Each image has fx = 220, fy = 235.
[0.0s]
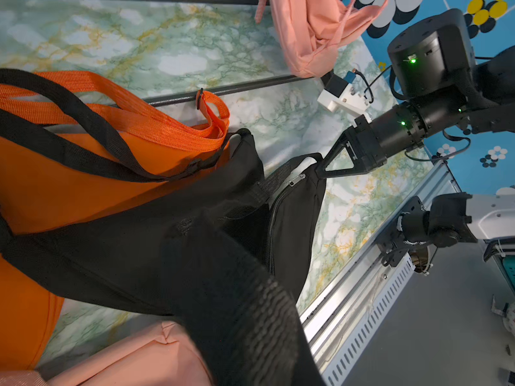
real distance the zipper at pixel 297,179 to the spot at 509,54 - 287 mm.
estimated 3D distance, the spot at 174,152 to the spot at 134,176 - 56 mm.
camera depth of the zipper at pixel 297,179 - 377 mm.
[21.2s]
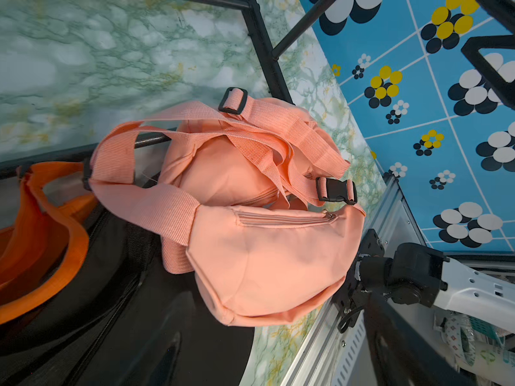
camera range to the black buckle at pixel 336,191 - 320 mm.
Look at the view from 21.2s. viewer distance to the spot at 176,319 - 82 mm.
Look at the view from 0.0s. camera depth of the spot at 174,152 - 305 mm.
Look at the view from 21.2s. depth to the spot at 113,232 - 227 mm.
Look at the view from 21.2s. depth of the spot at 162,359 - 71 mm.
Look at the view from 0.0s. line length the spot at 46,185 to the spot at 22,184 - 18 mm.
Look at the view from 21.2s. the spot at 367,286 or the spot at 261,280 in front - The spot at 261,280.
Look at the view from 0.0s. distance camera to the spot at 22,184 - 245 mm.
